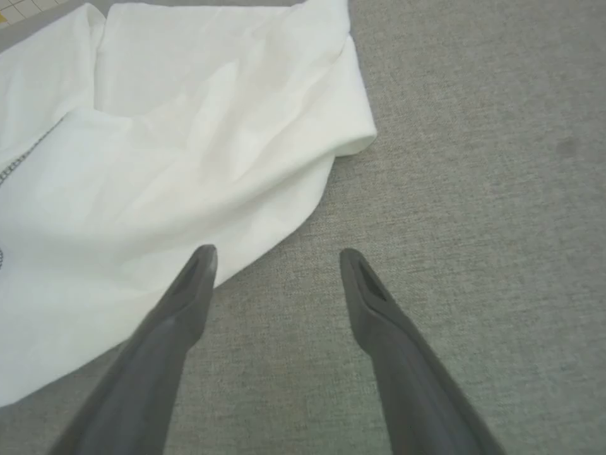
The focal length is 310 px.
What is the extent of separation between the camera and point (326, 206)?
13.8 cm

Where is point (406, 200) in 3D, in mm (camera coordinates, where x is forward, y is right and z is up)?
(136, 43, 11)

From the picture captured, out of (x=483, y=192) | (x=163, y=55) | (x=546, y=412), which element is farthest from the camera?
(x=163, y=55)

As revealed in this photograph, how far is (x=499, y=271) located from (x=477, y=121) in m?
0.067

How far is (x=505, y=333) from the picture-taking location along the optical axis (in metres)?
0.120

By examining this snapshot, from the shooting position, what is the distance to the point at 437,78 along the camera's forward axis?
15.4 cm

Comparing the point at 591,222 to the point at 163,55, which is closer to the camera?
the point at 591,222

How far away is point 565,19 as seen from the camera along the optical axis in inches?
6.42

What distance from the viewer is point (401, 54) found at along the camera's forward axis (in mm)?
161

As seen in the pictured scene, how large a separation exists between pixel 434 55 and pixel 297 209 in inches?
4.18

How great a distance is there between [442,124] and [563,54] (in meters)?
0.072

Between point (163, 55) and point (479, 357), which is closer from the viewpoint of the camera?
point (479, 357)

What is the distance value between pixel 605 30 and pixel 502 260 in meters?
0.136

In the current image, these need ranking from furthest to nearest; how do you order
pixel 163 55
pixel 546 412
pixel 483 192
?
1. pixel 163 55
2. pixel 483 192
3. pixel 546 412

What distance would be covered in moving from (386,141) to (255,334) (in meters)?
0.102

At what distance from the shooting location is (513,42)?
0.159 m

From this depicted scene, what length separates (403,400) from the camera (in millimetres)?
67

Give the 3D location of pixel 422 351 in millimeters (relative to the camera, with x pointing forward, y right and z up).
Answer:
(71, 26, -27)

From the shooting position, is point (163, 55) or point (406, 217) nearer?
point (406, 217)

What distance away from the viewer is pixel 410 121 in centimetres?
14.7

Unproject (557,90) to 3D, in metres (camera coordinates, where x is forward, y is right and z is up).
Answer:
(0.149, 0.114, 0.062)

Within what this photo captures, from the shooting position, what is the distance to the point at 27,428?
12.4 cm
